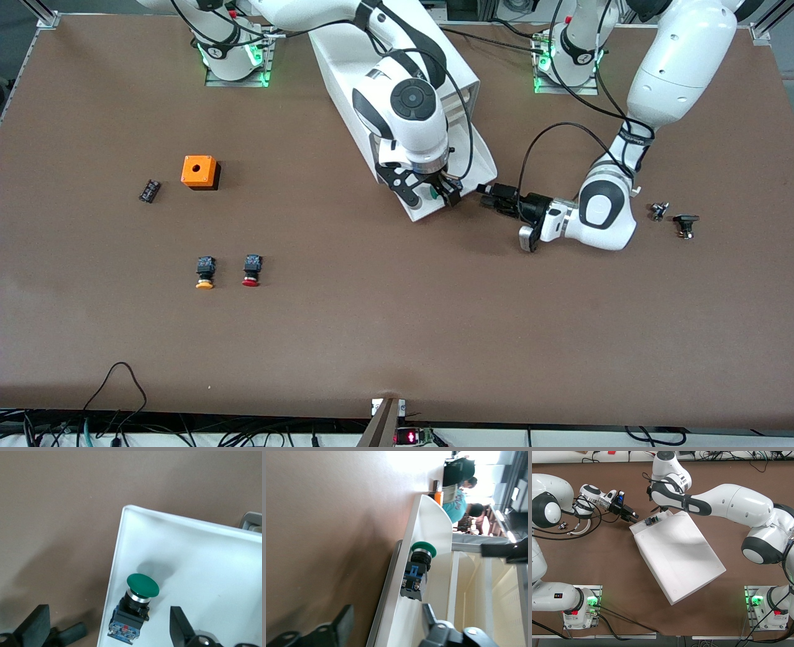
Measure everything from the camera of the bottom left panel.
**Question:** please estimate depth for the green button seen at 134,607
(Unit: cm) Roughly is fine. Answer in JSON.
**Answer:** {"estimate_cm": 24}

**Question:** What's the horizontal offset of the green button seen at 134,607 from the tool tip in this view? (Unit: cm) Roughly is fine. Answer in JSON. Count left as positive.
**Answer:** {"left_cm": -2}

